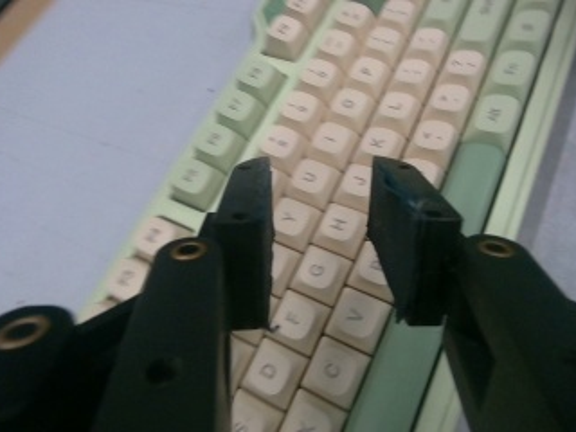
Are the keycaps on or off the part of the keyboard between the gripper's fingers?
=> The keycaps there are on the keyboard.
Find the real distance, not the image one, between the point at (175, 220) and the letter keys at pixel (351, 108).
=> Around 8.8 centimeters.
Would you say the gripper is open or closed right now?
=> Open.
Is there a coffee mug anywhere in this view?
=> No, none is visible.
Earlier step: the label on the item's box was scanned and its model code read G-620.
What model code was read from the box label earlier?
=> G-620.
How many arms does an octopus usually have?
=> An octopus usually has eight arms.
